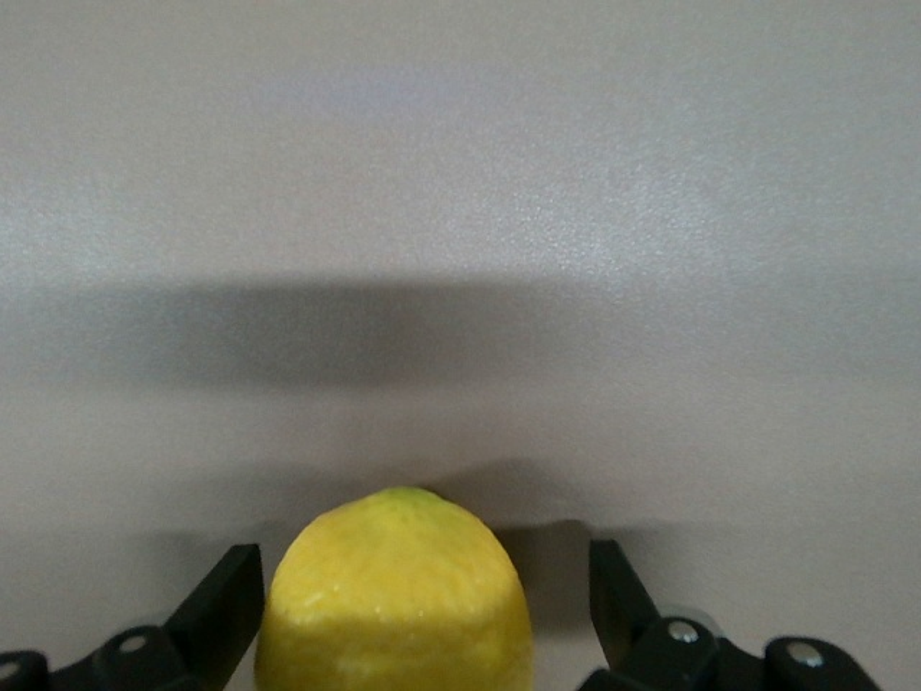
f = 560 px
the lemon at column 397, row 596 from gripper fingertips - 5.1cm.
